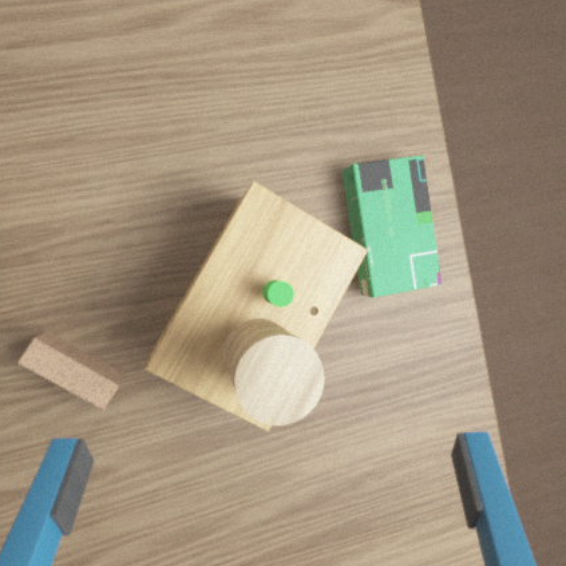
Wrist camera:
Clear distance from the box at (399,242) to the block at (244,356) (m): 0.015
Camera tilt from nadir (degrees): 10
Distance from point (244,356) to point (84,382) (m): 0.142
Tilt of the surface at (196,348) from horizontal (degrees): 0
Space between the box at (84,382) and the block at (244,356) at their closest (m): 0.024
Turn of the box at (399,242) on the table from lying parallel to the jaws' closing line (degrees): 82
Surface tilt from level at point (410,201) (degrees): 0
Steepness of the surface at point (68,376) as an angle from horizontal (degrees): 0
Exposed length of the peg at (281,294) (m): 0.021
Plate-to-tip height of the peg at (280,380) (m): 0.070
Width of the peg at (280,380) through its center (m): 0.036
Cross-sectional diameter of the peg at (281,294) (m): 0.013
